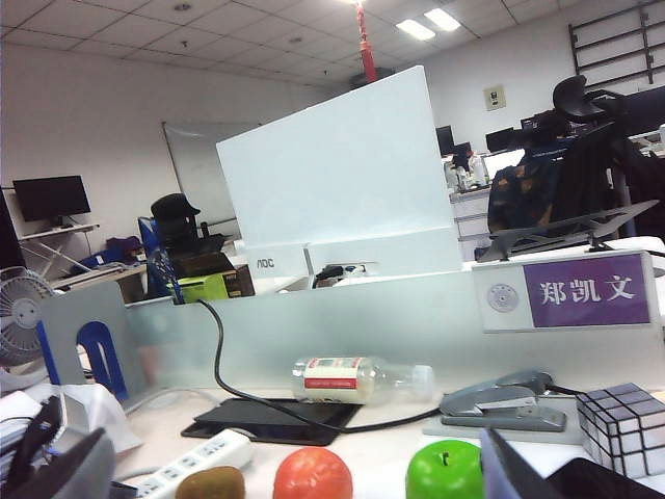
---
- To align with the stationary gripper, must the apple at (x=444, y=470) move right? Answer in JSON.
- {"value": false}
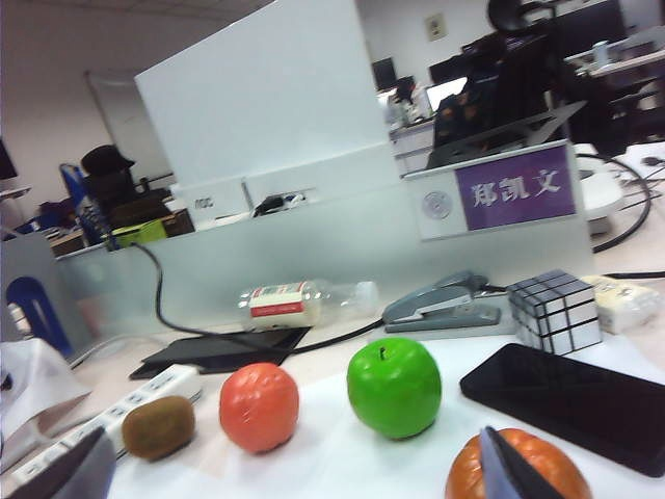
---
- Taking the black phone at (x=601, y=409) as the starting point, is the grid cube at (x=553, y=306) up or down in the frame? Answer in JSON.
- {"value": "up"}
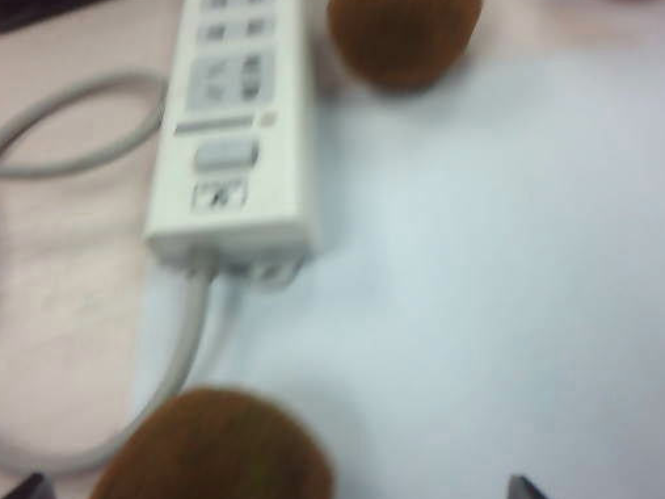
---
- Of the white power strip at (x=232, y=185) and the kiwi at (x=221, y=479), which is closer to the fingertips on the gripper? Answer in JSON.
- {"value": "kiwi"}
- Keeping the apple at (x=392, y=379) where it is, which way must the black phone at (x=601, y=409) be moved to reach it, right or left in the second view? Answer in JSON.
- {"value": "left"}
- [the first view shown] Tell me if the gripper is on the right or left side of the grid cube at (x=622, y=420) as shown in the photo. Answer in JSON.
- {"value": "left"}
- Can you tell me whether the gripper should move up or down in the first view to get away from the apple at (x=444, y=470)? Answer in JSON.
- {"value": "up"}
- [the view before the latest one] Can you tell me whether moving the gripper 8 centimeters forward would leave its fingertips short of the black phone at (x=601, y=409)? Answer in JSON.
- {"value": true}
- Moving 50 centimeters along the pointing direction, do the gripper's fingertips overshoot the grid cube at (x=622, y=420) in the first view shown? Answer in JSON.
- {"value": true}
